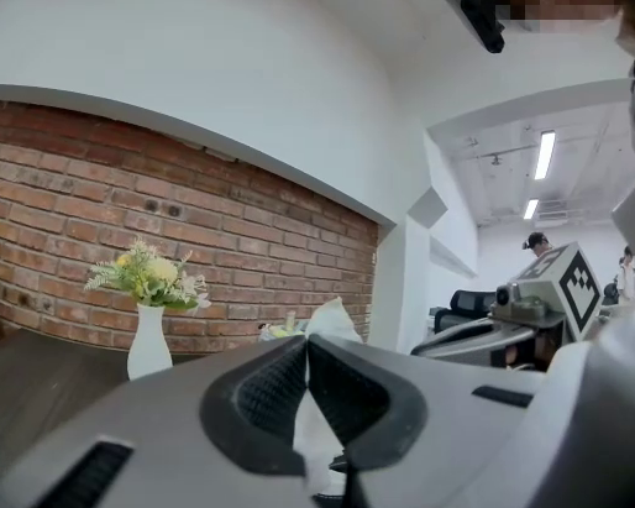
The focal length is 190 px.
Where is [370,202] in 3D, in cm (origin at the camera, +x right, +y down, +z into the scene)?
(26.1, -25.4, 88.6)

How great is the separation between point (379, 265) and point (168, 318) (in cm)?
107.8

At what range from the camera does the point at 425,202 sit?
3.357ft

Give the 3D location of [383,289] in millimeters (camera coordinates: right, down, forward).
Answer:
(394, 214, 1078)

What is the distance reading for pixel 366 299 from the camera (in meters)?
1.081

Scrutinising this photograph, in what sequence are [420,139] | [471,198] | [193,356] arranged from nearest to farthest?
[193,356]
[420,139]
[471,198]

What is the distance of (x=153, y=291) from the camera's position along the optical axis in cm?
28.1

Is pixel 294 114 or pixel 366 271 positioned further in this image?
pixel 366 271

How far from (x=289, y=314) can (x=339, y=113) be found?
89.5cm

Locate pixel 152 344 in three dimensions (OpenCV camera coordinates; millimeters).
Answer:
(-337, 192, 281)

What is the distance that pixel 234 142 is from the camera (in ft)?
1.540

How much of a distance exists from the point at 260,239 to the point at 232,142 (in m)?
0.338

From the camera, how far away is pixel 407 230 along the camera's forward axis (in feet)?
3.384

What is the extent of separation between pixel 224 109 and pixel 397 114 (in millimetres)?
1254

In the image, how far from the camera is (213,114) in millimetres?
407

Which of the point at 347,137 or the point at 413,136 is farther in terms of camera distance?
the point at 413,136

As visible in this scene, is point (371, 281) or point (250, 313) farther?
point (371, 281)

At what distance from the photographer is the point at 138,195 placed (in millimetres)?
386

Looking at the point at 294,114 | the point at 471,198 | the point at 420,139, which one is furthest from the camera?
the point at 471,198

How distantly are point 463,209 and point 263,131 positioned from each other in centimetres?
368.7

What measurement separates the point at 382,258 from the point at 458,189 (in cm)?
289.6

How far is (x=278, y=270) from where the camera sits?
703 mm

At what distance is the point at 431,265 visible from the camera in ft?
6.642
